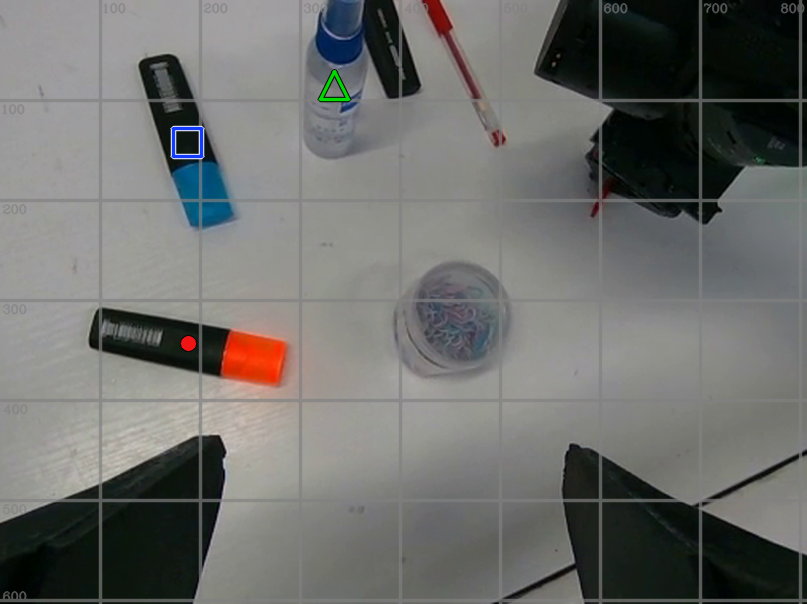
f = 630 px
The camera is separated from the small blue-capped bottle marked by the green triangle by 314 millimetres.
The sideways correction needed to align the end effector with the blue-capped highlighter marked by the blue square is 127 millimetres to the left.
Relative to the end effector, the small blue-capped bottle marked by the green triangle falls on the left.
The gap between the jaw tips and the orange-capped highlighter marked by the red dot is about 231 millimetres.
